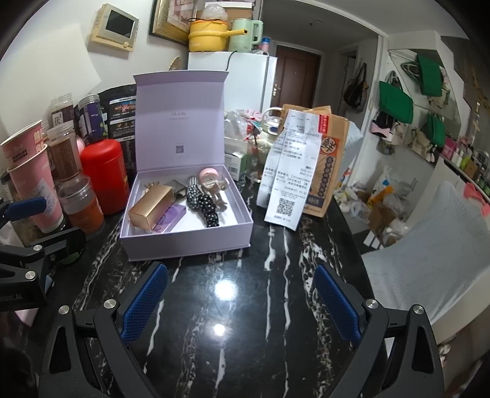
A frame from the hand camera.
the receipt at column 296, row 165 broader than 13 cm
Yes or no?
No
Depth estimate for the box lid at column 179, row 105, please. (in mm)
392 mm
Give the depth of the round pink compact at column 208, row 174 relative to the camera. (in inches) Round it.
18 in
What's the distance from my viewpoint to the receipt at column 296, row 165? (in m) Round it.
0.37 m
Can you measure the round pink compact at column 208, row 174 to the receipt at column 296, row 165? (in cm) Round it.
21 cm
